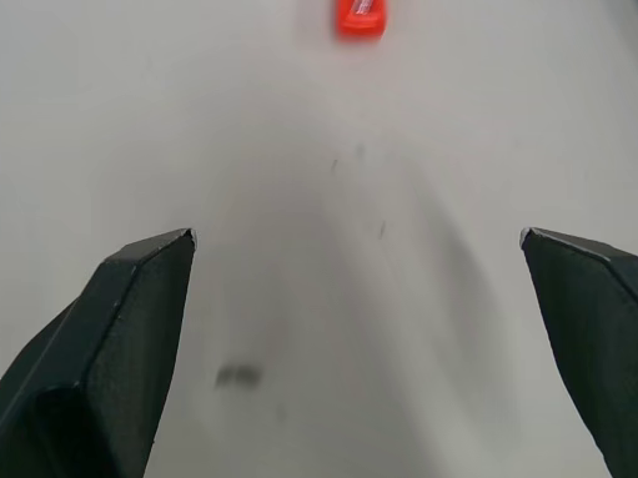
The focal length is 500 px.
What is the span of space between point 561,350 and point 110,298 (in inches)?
3.03

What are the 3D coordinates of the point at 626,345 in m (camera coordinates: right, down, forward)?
(0.044, 0.015, 0.070)

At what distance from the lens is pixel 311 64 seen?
16.2cm

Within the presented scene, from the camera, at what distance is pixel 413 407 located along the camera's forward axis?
0.427ft

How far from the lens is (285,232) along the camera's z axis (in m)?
0.144

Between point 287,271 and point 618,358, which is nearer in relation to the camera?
point 618,358

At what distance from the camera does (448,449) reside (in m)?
0.126

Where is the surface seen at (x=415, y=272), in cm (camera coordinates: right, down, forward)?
(2.8, 1.0, 14.2)

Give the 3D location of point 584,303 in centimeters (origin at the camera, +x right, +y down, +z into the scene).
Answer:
(4.4, 1.1, 8.1)

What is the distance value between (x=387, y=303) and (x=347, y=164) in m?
0.045

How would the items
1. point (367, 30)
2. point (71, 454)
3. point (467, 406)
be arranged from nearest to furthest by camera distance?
1. point (71, 454)
2. point (467, 406)
3. point (367, 30)

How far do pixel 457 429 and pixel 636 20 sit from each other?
0.156 m

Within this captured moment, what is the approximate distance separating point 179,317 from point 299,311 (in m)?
0.049

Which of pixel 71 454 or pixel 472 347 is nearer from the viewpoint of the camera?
pixel 71 454

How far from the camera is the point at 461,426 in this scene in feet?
0.420

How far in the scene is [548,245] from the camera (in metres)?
0.094

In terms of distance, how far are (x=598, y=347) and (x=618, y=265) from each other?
0.014 meters

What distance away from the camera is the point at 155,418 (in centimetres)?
7.9

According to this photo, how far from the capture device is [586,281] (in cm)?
8.0

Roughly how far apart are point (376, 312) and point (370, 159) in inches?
1.88

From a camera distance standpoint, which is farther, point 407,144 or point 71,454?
point 407,144

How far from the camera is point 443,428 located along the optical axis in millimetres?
128

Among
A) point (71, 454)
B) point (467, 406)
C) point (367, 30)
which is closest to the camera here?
point (71, 454)
